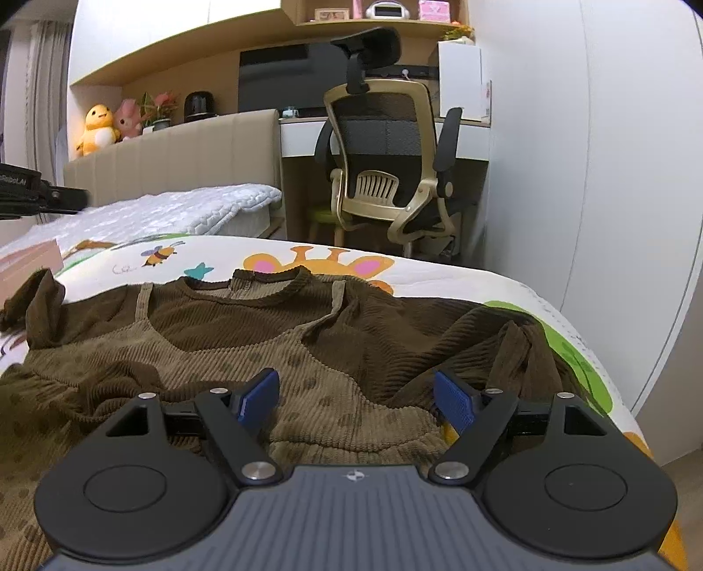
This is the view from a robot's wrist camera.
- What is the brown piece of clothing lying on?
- A white surface with cartoon prints
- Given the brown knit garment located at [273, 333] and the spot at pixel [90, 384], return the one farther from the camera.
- the brown knit garment located at [273, 333]
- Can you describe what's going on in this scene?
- A dark gripper with blue pads reaches over a brown ribbed garment spread on a surface with a colourful cartoon print. Behind it are a bed with a quilted white cover, a mesh-backed office chair at a desk, and shelves and cabinets. Part of another dark device pokes in from the left edge.
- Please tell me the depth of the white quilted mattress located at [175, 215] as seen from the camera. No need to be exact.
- 77 centimeters
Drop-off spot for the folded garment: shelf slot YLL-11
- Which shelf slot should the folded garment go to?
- YLL-11
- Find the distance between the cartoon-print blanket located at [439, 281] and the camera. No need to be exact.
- 34 centimeters
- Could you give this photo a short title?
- Gripper over a brown garment
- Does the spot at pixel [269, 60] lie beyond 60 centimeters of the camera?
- yes
